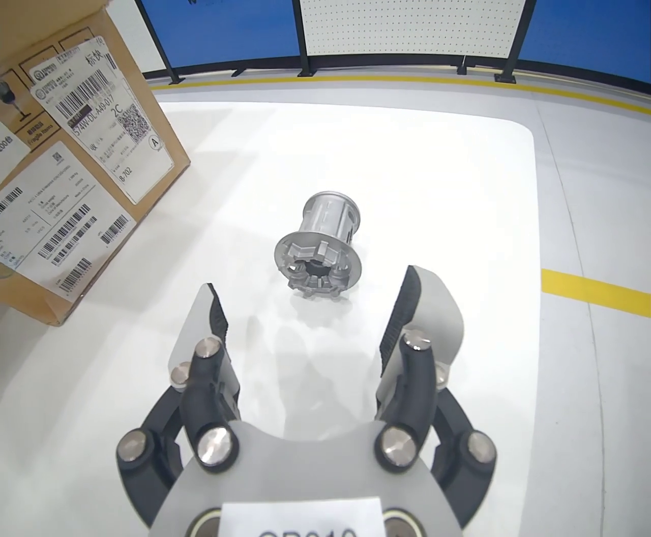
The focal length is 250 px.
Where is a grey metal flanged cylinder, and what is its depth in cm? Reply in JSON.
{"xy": [317, 258], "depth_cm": 14.9}
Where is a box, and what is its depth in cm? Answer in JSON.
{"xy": [91, 151], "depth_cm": 19.7}
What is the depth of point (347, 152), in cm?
27.2
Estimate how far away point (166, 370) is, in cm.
17.3
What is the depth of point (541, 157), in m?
1.140
